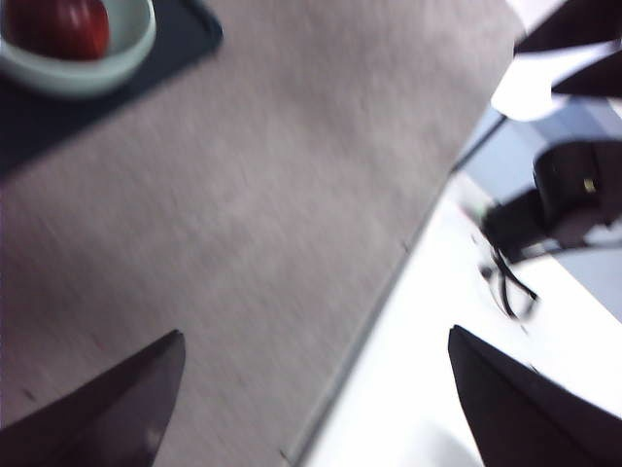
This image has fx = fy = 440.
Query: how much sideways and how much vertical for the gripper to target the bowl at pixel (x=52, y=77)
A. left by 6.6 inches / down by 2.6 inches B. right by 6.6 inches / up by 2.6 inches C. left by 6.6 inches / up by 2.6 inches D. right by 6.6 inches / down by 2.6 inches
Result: C. left by 6.6 inches / up by 2.6 inches
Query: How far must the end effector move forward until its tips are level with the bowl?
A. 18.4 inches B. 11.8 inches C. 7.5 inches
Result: C. 7.5 inches
